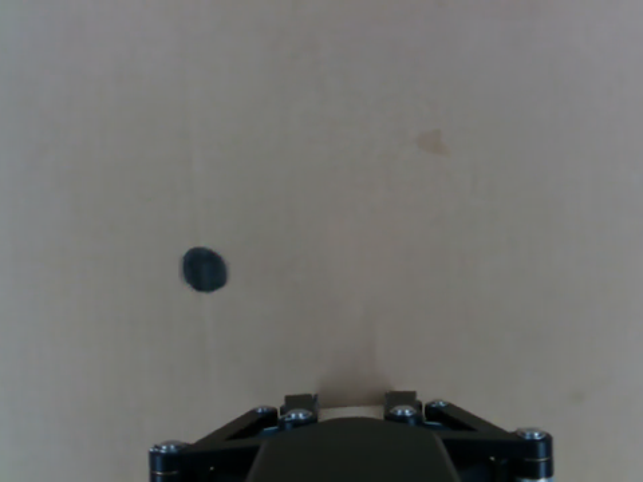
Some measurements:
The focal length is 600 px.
1. I'd like the distance from the camera to pixel (67, 438). Reply in plain English.
Pixel (67, 438) appears at a camera distance of 10.2 inches.
2. Let me know the depth of pixel (556, 380). Reply in plain English.
From the look of it, pixel (556, 380) is 9.6 inches from the camera.
3. Pixel (512, 319) — depth? Reply in plain English.
The camera sees pixel (512, 319) at a depth of 9.6 inches.
